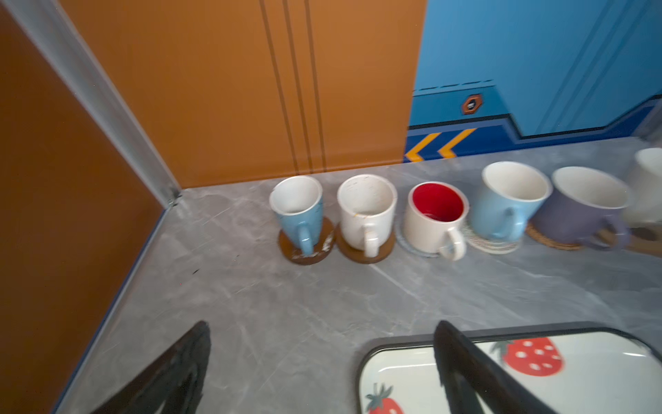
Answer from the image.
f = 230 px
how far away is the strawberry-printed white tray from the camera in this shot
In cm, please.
approximately 27 centimeters
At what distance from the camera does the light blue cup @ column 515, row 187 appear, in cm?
approximately 38 centimeters
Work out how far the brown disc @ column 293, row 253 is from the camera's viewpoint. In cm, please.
approximately 42 centimeters
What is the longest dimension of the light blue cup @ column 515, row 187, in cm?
approximately 12 centimeters
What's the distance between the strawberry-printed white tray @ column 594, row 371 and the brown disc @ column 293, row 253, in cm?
approximately 41 centimeters
